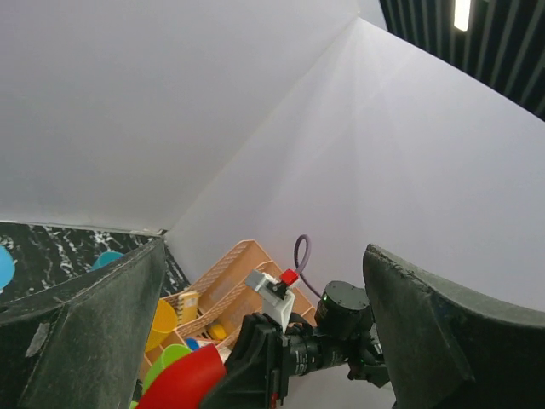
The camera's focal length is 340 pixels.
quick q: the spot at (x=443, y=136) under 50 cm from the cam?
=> No
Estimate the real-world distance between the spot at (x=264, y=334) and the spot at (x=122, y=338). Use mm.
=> The distance separating the spot at (x=264, y=334) and the spot at (x=122, y=338) is roughly 307 mm.
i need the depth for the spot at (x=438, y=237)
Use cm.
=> The camera is separated from the spot at (x=438, y=237) by 78 cm.
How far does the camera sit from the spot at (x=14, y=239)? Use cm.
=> The spot at (x=14, y=239) is at a depth of 72 cm.
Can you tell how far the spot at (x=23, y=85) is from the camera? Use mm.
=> Looking through the camera, the spot at (x=23, y=85) is about 622 mm away.
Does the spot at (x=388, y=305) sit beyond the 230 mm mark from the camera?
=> No
